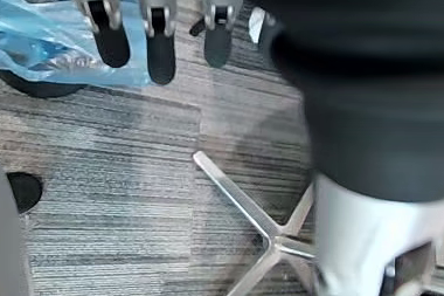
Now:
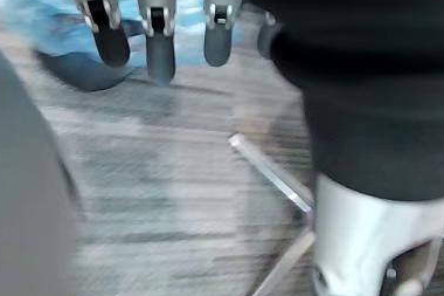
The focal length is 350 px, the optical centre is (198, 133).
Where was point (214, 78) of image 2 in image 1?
[182, 92]
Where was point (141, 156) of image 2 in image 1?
[94, 170]
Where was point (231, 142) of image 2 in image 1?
[194, 159]
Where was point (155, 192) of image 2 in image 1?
[106, 210]
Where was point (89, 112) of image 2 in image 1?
[39, 120]
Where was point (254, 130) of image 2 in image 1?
[218, 148]
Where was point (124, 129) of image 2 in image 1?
[77, 140]
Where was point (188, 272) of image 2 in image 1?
out of view
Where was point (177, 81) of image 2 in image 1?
[139, 92]
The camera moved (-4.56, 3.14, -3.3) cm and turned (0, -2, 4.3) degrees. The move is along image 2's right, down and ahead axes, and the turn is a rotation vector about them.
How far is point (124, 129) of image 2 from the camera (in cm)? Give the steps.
Same point in image 1: (77, 140)
Lens distortion: small
With the camera's turn undone = (77, 140) rotated by (0, 2, -4.3) degrees = (91, 148)
Disparity in x = 91 − 124 = -33 px
Pixels from centre = 91 − 198 = -107 px
Depth = (focal length × move right − pixels from centre × move ahead) ÷ disparity = (350 × (-4.56) − (-107) × (-3.3)) ÷ (-33) = (-1596 − 353.1) ÷ (-33) = -1949.1 ÷ (-33) = 59.1 cm
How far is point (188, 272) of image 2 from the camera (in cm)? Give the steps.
Same point in image 1: out of view, so can't triangulate
Estimated depth ≈ 59.8 cm
